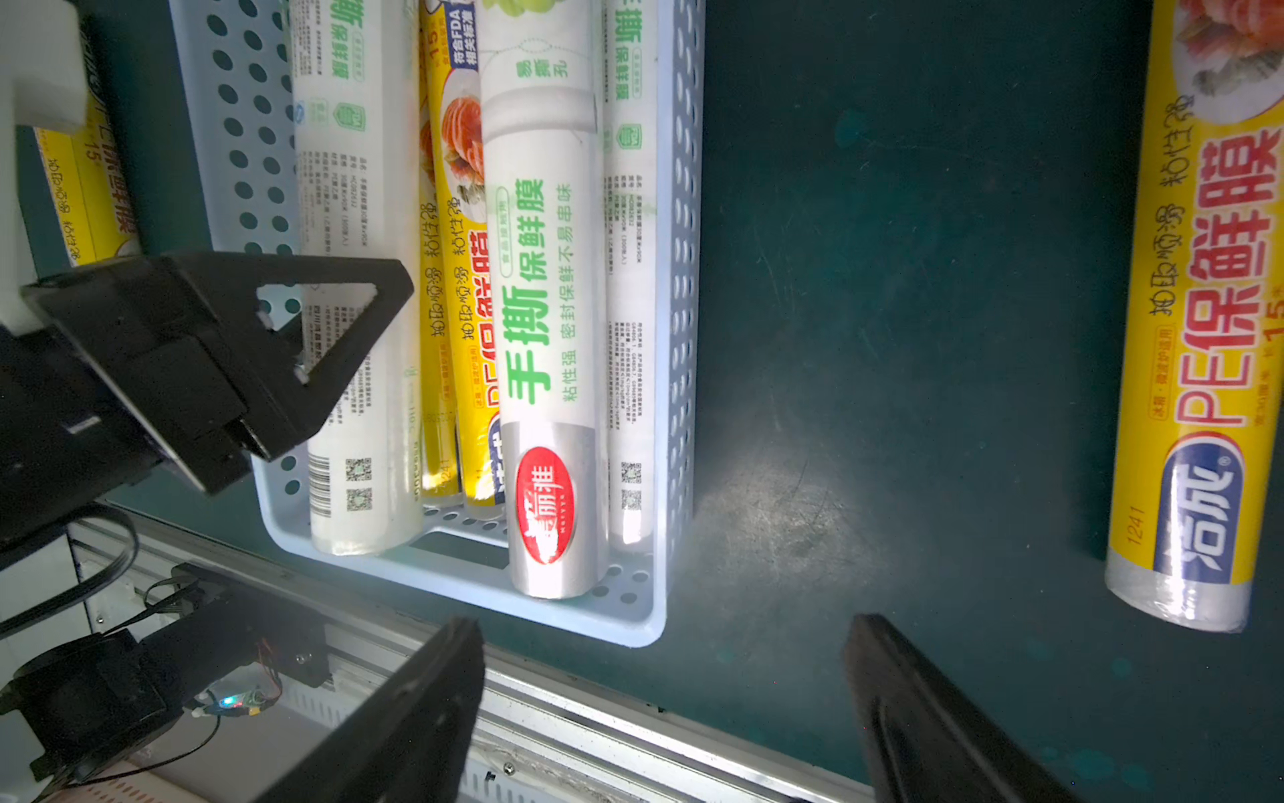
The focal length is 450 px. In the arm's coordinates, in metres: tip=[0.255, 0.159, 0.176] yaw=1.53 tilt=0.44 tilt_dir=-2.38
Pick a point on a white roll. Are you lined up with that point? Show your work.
White roll: at (384, 405)
Where the gripper would land: (762, 441)
Gap right in the picture ≈ -0.171 m
Gap up in the picture ≈ 0.023 m
Picture right, in the arm's axes = (cos(yaw), sin(yaw)) = (cos(1.53), sin(1.53)) = (0.041, 0.999)
Picture up, in the arm's axes = (-sin(yaw), cos(yaw)) = (-0.999, 0.041)
Move = gap right * picture right + gap up * picture up = -0.171 * (0.041, 0.999) + 0.023 * (-0.999, 0.041) = (-0.030, -0.170) m
Target = tip + move = (0.255, 0.159) + (-0.030, -0.170) = (0.225, -0.011) m
Length of the move = sqrt((-0.030)^2 + (-0.170)^2) = 0.173 m
Lined up (within 0.02 m)? 0.173 >= 0.02, so no
